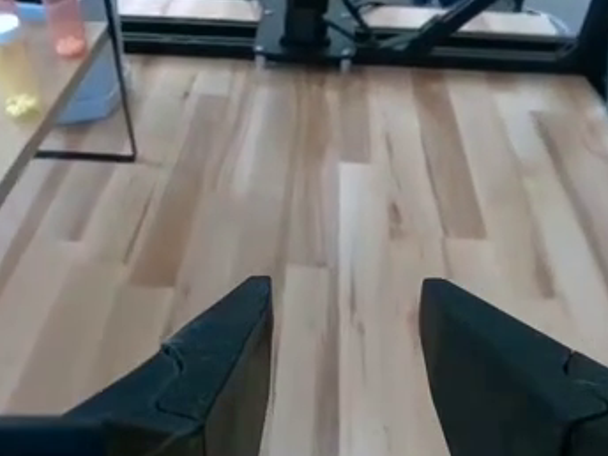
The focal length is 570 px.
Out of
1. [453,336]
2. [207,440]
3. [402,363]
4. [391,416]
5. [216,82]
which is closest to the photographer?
[207,440]

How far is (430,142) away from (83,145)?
1.193 feet

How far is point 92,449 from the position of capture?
0.114ft

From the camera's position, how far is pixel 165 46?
0.724 m

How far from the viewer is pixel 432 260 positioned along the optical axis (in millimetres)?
488

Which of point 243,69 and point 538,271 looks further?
point 243,69

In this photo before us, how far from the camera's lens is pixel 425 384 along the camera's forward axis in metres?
0.406

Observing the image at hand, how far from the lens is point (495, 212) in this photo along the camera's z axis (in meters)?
0.533

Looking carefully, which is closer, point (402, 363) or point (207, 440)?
point (207, 440)

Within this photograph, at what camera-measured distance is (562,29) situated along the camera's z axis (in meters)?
0.766

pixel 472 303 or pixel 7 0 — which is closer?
pixel 472 303

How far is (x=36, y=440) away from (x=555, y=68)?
79.0cm

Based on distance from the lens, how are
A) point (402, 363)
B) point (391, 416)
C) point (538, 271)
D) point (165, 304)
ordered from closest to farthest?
point (391, 416) < point (402, 363) < point (165, 304) < point (538, 271)

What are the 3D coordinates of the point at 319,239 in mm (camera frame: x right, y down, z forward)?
(13, 10, 502)

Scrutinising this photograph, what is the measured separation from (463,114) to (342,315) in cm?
32.3

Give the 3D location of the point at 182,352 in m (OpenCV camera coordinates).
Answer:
(-0.015, 0.016, 0.073)

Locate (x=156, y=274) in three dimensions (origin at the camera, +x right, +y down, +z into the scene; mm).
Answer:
(-120, 38, 468)

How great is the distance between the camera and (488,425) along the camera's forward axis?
3.10 inches

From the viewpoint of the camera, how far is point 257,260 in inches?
19.00

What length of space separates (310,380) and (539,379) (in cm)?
34.9

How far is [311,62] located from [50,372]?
0.477 m

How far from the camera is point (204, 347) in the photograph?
0.075 metres

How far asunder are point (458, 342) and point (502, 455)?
0.017m
